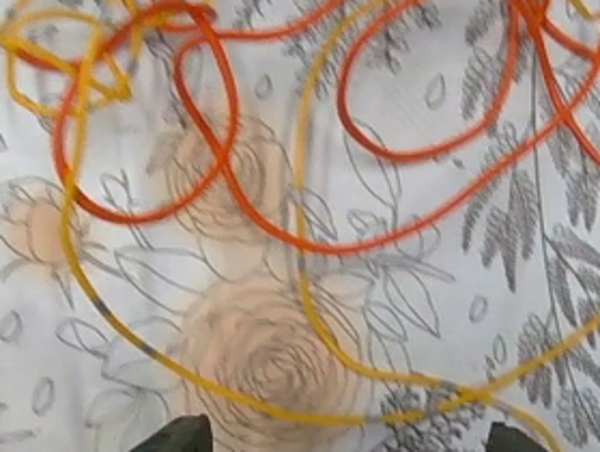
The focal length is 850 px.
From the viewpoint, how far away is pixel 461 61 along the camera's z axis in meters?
0.186

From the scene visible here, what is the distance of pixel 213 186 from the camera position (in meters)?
0.180

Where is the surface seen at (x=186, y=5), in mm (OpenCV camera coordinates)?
(-23, -45, 183)

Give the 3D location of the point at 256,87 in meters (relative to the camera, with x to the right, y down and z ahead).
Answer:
(-0.009, -0.028, 0.183)

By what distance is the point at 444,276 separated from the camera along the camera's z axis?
0.182m

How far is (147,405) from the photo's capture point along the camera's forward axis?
175mm

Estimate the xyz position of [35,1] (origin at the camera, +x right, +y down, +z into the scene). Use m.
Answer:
(-0.053, -0.045, 0.181)

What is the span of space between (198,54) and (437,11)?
2.04 inches

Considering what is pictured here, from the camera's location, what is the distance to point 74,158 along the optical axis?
179mm

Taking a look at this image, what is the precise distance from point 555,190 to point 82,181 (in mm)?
101

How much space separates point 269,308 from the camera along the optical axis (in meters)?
0.179

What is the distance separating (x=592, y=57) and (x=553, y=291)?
0.172 feet

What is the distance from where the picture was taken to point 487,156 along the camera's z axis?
185 mm

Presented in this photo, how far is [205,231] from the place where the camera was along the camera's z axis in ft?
0.588

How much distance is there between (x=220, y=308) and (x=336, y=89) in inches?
2.06

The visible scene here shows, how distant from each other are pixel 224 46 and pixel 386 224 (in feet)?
0.164

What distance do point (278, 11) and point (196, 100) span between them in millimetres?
25

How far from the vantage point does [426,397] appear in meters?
0.179
